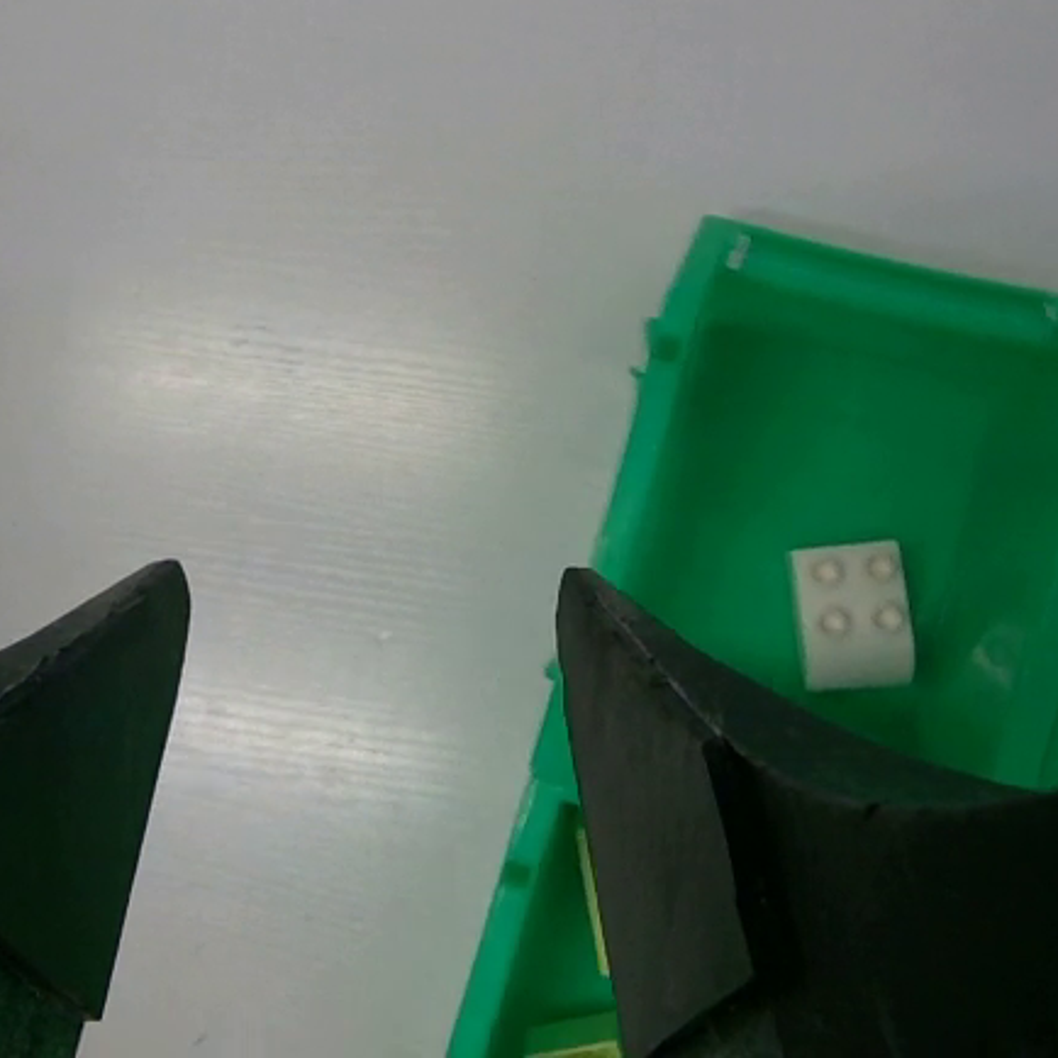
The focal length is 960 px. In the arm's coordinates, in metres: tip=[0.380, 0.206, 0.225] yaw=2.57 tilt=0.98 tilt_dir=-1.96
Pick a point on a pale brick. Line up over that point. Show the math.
Pale brick: at (854, 613)
Spot straight below the gripper: (539, 563)
Error right in the image ≈ 0.100 m
Error up in the image ≈ -0.014 m
Image right, in the arm's axes = (cos(yaw), sin(yaw)) = (cos(2.57), sin(2.57)) = (-0.841, 0.541)
Image up, in the arm's axes = (-sin(yaw), cos(yaw)) = (-0.541, -0.841)
Move = error right × image right + error up × image up = 0.100 × (-0.841, 0.541) + (-0.014) × (-0.541, -0.841) = (-0.077, 0.066) m
Target = tip + move = (0.380, 0.206) + (-0.077, 0.066) = (0.303, 0.272) m
Distance to move = √((-0.077)² + 0.066²) = 0.101 m
Already lined up (within 0.02 m)? 0.101 ≥ 0.02, so no
